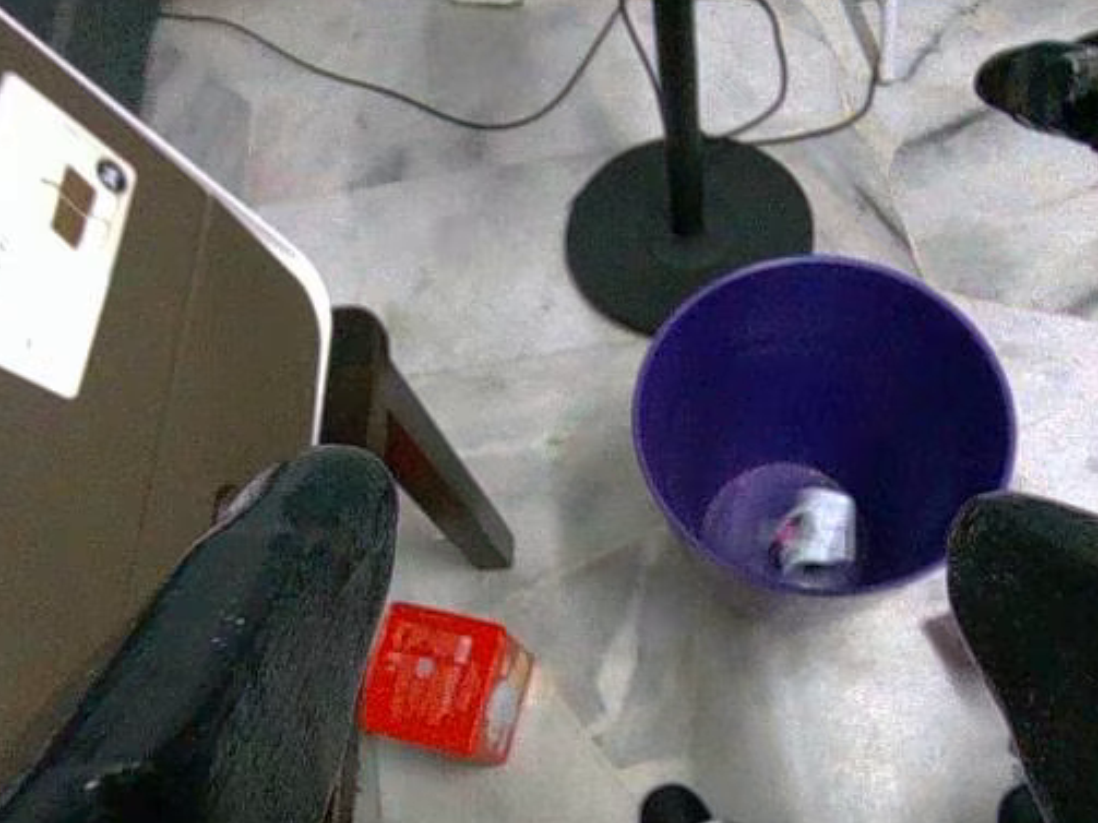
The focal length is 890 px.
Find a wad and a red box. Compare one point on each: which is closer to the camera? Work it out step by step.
Wad: at (813, 531), depth ≈ 83.1 cm
Red box: at (446, 684), depth ≈ 73.1 cm
Compare the depths: 73.1 < 83.1
Answer: red box
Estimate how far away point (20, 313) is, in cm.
26.8
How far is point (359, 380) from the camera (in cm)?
52.5
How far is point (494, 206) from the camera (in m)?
1.058
